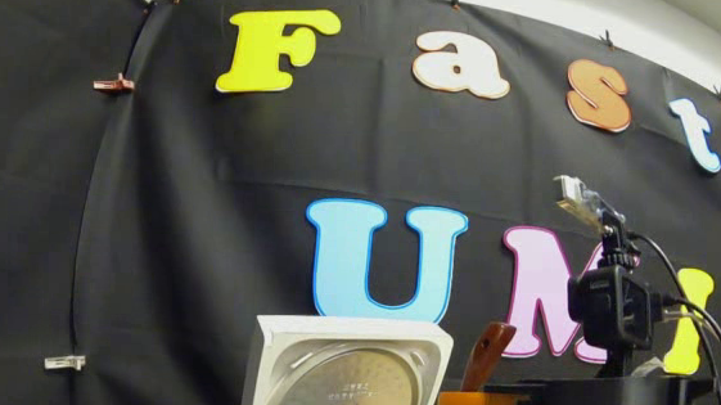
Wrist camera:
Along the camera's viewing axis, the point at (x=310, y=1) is 100 centimetres out.
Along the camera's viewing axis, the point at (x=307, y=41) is 96 centimetres out.
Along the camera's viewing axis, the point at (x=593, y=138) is 93 centimetres out.
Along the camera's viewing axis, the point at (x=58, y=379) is 61 centimetres out.
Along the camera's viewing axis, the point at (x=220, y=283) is 78 centimetres out.
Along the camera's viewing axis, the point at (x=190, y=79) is 92 centimetres out.
